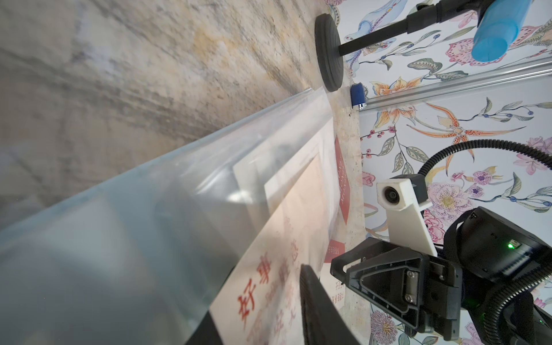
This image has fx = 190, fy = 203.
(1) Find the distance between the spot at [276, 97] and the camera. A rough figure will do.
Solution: 17 centimeters
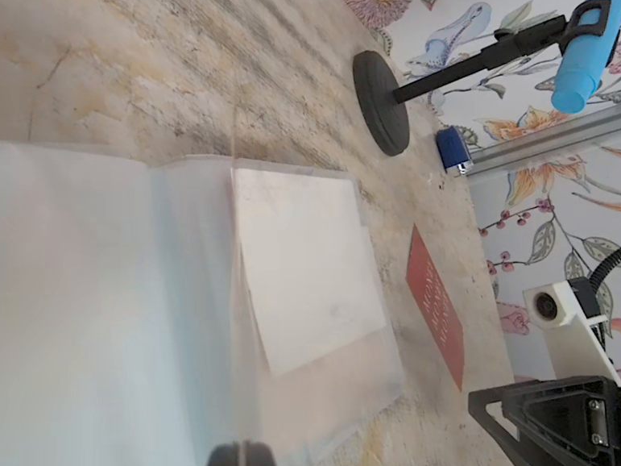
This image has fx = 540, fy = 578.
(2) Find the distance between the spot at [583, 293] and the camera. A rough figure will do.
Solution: 47 centimeters
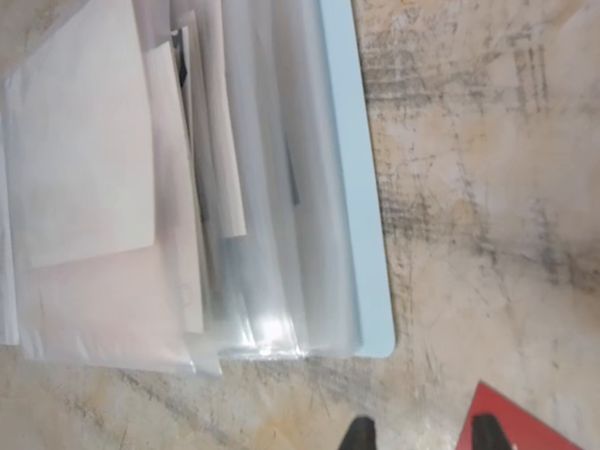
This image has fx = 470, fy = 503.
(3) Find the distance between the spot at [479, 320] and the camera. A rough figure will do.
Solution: 13 centimeters
